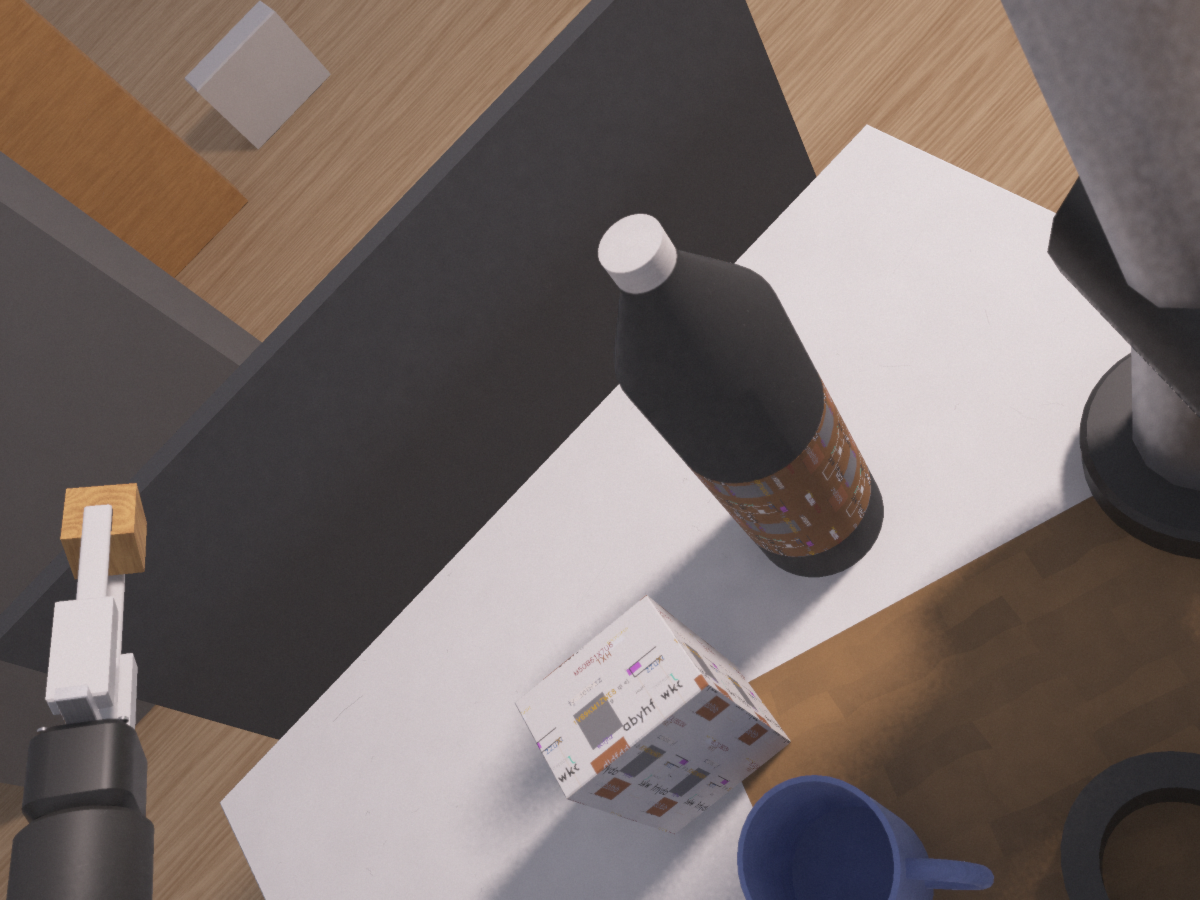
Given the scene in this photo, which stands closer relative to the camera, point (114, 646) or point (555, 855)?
point (114, 646)

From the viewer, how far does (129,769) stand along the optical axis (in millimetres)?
427

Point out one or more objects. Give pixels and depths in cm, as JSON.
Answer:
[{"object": "box", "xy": [649, 721], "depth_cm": 50.6}, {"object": "mug", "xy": [839, 849], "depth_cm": 57.8}]

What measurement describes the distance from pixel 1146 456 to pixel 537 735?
1.201ft

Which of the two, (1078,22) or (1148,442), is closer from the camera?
(1078,22)

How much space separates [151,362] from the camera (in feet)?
4.804

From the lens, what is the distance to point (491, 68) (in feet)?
7.352

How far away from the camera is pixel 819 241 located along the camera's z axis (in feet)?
2.539

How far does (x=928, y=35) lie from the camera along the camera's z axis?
173.4cm

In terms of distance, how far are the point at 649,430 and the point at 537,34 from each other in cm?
172.0

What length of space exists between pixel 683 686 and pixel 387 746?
0.329 meters

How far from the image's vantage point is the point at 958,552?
625mm

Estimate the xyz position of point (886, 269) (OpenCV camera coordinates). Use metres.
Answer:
(0.210, -0.132, 0.737)

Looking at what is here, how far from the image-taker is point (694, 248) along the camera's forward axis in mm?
947

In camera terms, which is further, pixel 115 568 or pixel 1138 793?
pixel 115 568

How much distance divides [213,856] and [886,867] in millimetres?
1408

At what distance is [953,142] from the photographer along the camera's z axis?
1615mm

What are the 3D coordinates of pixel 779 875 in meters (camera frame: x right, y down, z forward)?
(0.100, 0.237, 0.561)
